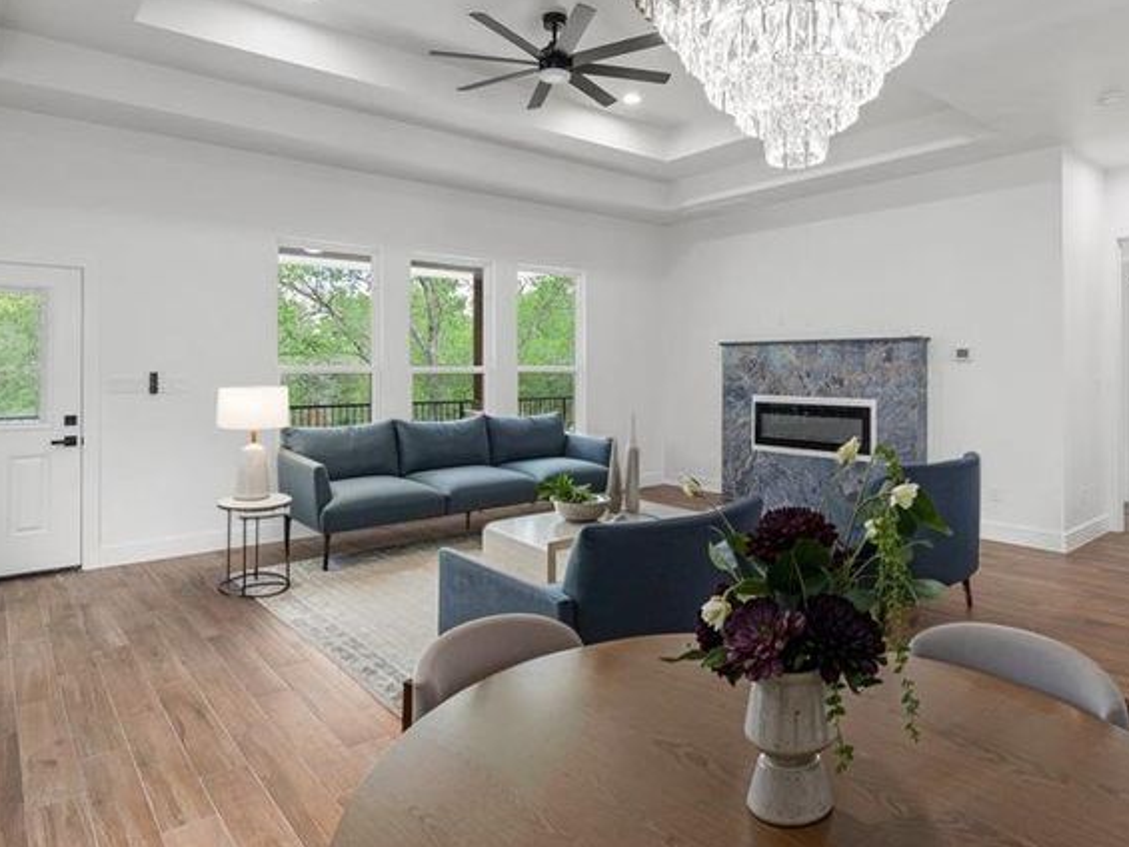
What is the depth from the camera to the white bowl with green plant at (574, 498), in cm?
414.1
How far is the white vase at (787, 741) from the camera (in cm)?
106.5
